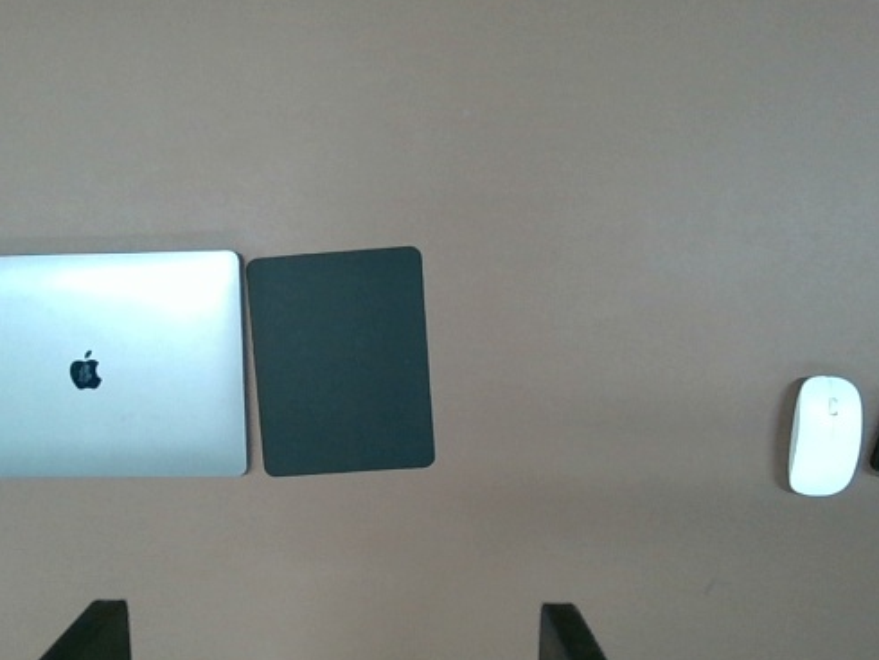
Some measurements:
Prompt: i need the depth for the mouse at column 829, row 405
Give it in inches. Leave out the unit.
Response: 24.9

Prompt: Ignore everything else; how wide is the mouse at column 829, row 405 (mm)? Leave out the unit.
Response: 63

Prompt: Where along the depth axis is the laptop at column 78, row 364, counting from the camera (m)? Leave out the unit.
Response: 0.656

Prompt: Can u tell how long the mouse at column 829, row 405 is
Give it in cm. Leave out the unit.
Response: 11.1

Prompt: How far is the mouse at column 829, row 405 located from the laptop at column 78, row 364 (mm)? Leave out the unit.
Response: 698

